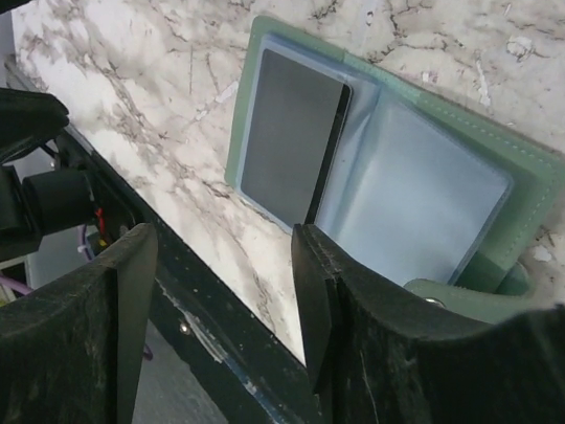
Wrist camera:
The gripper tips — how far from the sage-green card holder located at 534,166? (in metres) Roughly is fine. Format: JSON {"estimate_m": 0.10}
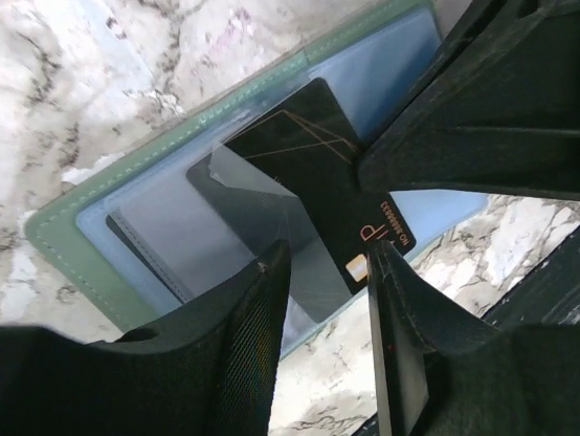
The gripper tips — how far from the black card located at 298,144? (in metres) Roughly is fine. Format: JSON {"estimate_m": 0.04}
